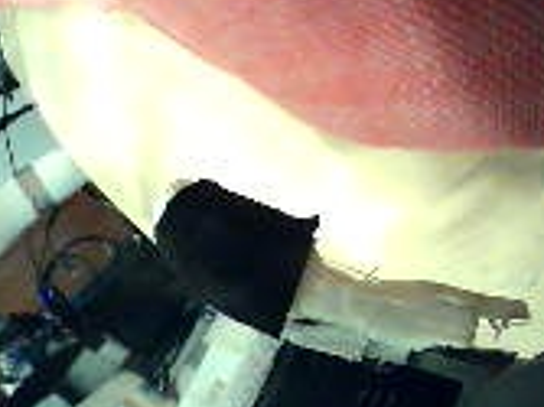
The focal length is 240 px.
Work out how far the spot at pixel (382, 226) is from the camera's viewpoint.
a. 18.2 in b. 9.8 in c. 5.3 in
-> c
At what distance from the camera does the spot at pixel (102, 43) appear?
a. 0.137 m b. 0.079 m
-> a
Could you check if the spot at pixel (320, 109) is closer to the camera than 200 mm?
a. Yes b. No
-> a
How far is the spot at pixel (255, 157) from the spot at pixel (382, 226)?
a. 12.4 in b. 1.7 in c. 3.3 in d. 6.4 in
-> c
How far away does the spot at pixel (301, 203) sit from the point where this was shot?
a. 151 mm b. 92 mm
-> a
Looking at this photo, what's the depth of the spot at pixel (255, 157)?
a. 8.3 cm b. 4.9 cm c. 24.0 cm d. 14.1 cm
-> d
